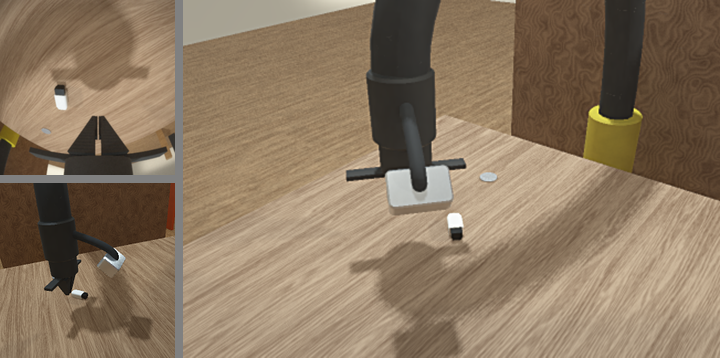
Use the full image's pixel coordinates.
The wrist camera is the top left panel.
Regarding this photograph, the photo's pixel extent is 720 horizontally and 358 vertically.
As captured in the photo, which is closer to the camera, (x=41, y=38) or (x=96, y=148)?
(x=41, y=38)

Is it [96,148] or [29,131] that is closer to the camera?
[29,131]

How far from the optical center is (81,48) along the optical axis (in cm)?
11.5

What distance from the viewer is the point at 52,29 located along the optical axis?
102 millimetres

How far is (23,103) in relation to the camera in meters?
0.173

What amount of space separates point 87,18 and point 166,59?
122 millimetres

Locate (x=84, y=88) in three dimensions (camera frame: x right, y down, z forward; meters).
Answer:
(-0.005, 0.001, 0.147)

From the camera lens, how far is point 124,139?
237 millimetres

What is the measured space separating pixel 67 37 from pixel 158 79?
0.145m

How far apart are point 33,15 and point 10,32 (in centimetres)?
4.5

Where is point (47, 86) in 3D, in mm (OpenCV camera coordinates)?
(-63, -2, 148)

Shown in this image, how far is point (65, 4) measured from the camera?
0.085m

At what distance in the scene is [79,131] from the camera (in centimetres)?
21.3

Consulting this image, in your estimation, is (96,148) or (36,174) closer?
(96,148)

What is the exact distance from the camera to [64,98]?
0.466ft

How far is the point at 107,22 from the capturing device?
9.6 centimetres

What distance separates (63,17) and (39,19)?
31 mm
